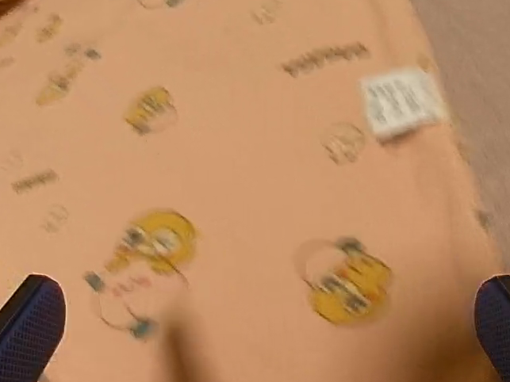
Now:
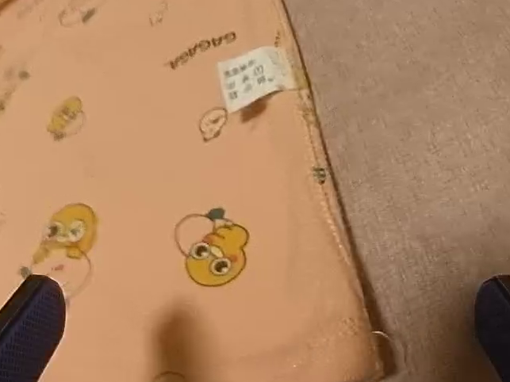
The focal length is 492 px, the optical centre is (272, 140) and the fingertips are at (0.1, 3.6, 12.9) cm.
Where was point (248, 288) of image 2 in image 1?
[390, 333]
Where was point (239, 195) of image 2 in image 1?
[379, 228]
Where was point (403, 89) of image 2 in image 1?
out of view
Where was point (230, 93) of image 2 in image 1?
[376, 115]
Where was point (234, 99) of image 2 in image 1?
[382, 124]
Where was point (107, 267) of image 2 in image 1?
[207, 288]
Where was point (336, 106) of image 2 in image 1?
[490, 146]
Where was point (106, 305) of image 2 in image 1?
[207, 330]
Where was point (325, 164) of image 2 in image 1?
[484, 208]
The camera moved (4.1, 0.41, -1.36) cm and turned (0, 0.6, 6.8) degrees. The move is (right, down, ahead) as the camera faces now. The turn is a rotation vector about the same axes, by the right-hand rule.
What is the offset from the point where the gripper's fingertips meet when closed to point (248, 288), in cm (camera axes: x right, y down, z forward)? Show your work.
Match in image 1: (390, 333)
Lens distortion: large, but it mostly cancels out here
Without the rotation = (390, 333) rotated by (0, -0.6, -6.8) degrees = (407, 317)
Shift in x = 407 - 248 = 159 px
Pixels from centre = 407 - 272 = 135 px
Depth = (focal length * move right - pixels from centre * move ahead) / shift = (492 * 4.1 - 135 * (-1.36)) / 159 = (2017.2 - (-183.6)) / 159 = 2200.8 / 159 = 13.8 cm
Right of the camera ≈ -0.7 cm
Down from the camera ≈ 4.3 cm
From the fingertips = (right, down, depth) - fingertips = (-0.7, 4.3, 13.8) - (0.1, 3.6, 12.9) = (-0.8, 0.7, 0.9) cm
Between the fingers? maybe
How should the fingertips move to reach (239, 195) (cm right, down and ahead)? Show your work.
Match in image 1: (379, 228)
Lens distortion: small
Without the rotation = (379, 228) rotated by (0, -0.6, -6.8) degrees = (383, 215)
Shift in x = 383 - 239 = 144 px
Pixels from centre = 383 - 272 = 111 px
Depth = (focal length * move right - pixels from centre * move ahead) / shift = (492 * 4.1 - 111 * (-1.36)) / 144 = (2017.2 - (-150.96)) / 144 = 2168.16 / 144 = 15.1 cm
Right of the camera = (x - centre x) * depth / focal length = (239 - 272) * 15.1 / 492 = -1.0 cm
Down from the camera = (y - centre y) * depth / focal length = (195 - 140) * 15.1 / 492 = 1.7 cm
From the fingertips = (right, down, depth) - fingertips = (-1.0, 1.7, 15.1) - (0.1, 3.6, 12.9) = (-1.1, -1.9, 2.2) cm
Between the fingers? no
